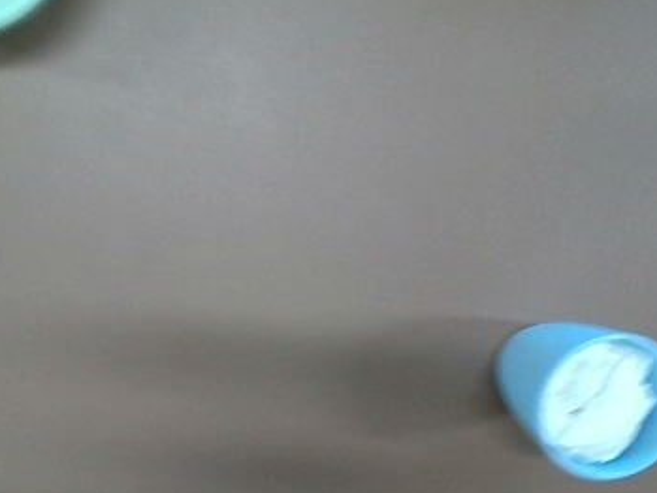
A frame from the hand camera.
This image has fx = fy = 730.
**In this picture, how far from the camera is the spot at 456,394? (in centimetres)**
48.5 centimetres

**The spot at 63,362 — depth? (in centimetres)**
45.4 centimetres

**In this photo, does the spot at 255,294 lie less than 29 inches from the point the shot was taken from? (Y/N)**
Y

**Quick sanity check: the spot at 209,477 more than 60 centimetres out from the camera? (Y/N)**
N

